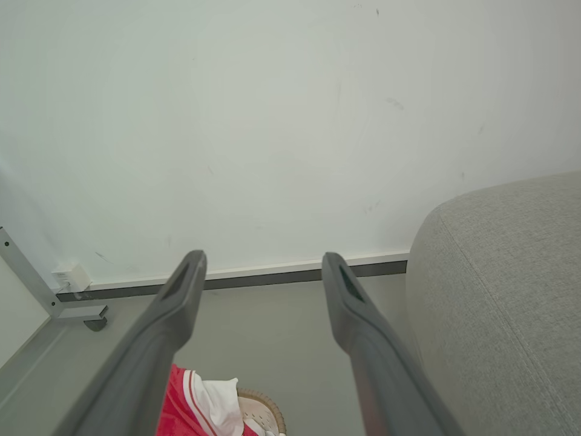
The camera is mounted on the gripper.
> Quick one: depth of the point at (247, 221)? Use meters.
0.79 m
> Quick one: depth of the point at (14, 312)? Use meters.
0.73 m
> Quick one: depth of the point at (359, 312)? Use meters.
0.08 m
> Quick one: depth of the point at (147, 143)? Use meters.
0.71 m
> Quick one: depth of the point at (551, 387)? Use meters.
0.21 m
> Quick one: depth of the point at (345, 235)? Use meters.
0.78 m
